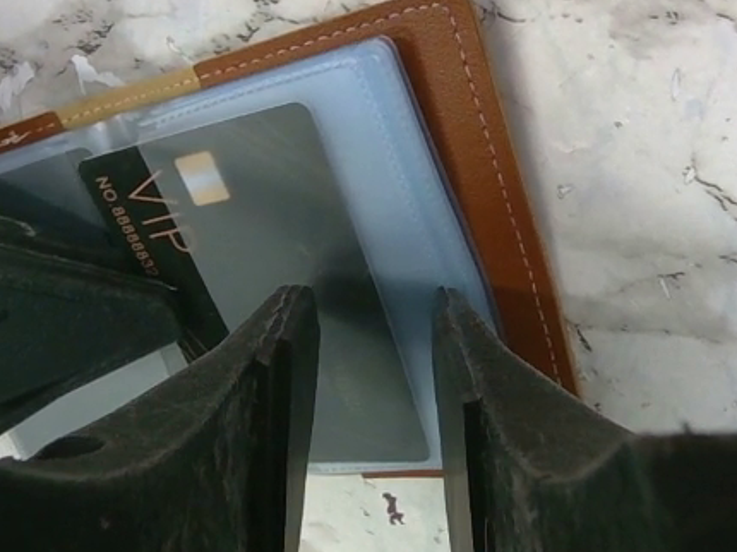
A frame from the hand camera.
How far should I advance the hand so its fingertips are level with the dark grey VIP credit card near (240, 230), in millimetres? Something like 17 mm.
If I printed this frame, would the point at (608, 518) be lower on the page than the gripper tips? Yes.
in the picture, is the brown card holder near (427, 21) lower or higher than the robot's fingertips In the picture, the brown card holder near (427, 21) appears higher than the robot's fingertips.
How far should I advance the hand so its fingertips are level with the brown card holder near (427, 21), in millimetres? Something like 32 mm.
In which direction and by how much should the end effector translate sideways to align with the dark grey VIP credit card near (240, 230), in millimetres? For the dark grey VIP credit card near (240, 230): 28 mm to the left.
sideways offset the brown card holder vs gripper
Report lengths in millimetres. About 11 mm to the right.
